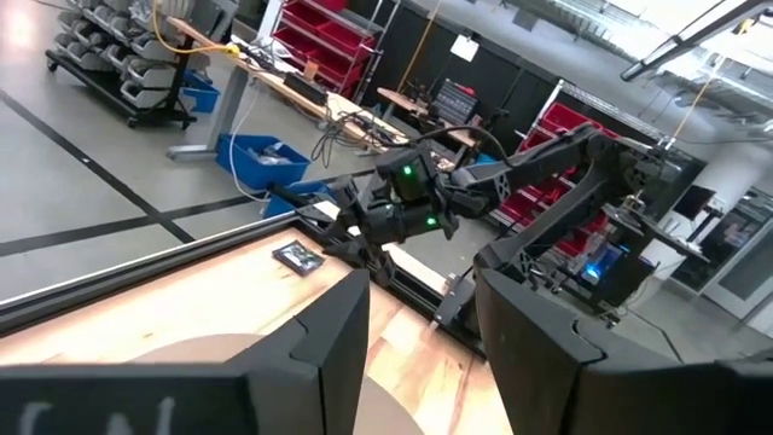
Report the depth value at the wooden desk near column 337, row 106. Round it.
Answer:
224 cm.
